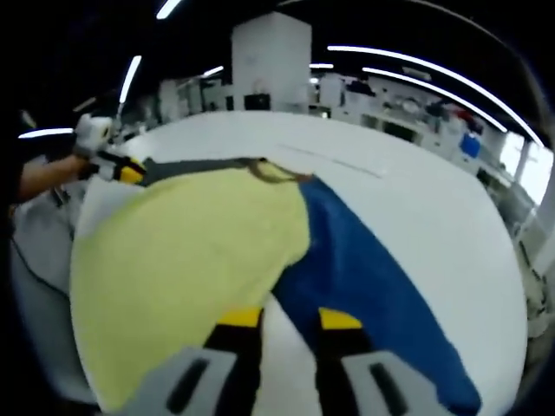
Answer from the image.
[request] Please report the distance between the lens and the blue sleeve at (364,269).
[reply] ~16.5 cm
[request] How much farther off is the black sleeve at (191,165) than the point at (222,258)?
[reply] ~19.5 cm
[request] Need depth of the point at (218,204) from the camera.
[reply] ~24.6 cm
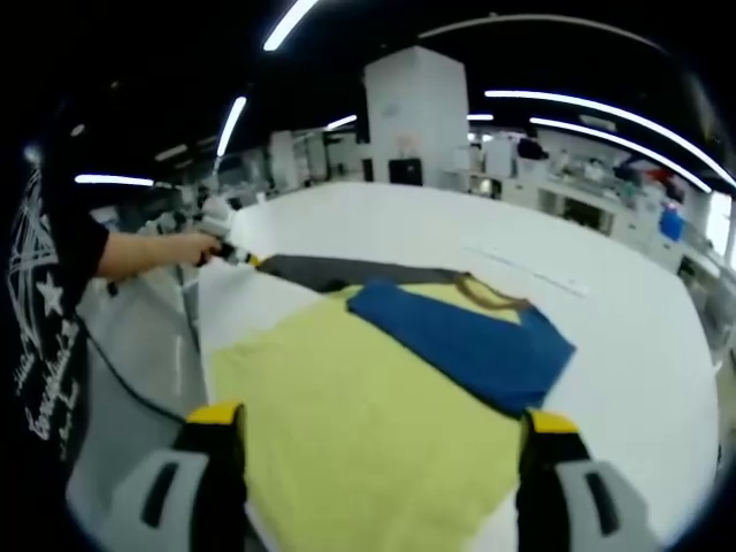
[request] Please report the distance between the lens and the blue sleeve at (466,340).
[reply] ~28.7 cm
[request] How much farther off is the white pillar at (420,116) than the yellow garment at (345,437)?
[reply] ~204.9 cm
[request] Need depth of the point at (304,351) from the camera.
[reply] ~30.2 cm
